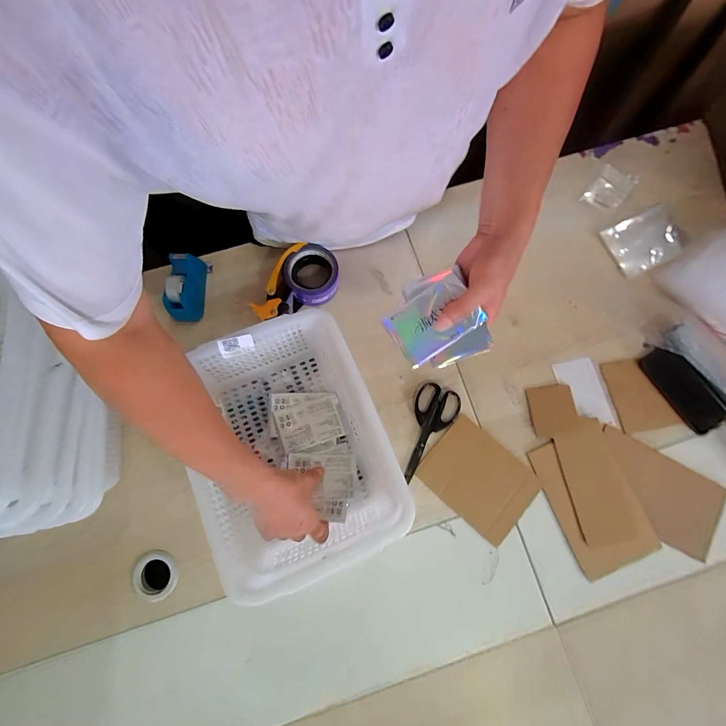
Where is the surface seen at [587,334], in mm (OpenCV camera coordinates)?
(426, -52, 660)

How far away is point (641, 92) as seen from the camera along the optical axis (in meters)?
1.151

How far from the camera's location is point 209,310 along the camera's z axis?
0.628 metres

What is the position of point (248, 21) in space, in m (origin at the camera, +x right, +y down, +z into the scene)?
(-0.058, -0.170, 0.169)

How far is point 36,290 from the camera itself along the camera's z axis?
0.224 meters

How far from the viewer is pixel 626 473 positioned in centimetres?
60.0

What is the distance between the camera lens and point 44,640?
496mm

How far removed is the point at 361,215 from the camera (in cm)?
40.6

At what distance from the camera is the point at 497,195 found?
15.63 inches

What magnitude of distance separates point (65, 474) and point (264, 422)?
0.261 m

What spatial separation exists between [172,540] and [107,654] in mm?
172

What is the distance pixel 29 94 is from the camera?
6.21 inches

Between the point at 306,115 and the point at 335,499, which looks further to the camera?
the point at 335,499

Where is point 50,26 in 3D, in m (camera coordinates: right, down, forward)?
(-0.140, -0.150, 0.149)

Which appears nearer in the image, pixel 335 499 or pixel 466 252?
pixel 466 252

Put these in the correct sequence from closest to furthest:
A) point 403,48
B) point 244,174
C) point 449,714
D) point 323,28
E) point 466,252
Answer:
point 323,28, point 403,48, point 244,174, point 466,252, point 449,714

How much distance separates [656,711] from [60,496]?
938 mm

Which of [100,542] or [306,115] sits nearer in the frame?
[306,115]

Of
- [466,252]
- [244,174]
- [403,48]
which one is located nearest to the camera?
[403,48]

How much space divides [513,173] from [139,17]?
353 millimetres

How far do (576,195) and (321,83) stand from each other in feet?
2.453

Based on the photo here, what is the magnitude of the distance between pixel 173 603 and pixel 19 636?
228 mm

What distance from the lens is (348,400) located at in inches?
21.06
